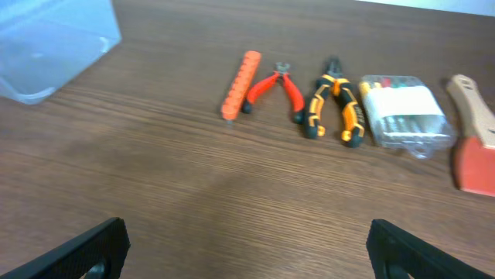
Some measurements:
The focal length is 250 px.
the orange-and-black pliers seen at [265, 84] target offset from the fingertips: 2 cm to the right, 0 cm up and 25 cm forward
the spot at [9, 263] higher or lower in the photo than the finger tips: lower
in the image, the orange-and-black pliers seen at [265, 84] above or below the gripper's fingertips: above
